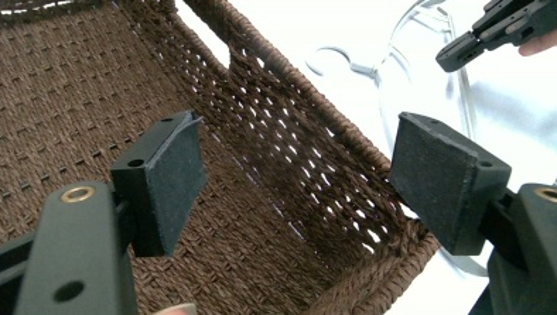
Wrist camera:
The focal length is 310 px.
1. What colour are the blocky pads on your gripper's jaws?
The blocky pads are black.
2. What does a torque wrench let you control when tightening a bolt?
How much turning force is applied
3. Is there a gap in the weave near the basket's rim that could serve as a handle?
Yes, there is an open gap just below the rim.
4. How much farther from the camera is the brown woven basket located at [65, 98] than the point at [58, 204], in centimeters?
18.7
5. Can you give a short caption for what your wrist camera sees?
Gripper jaws around a woven basket's side
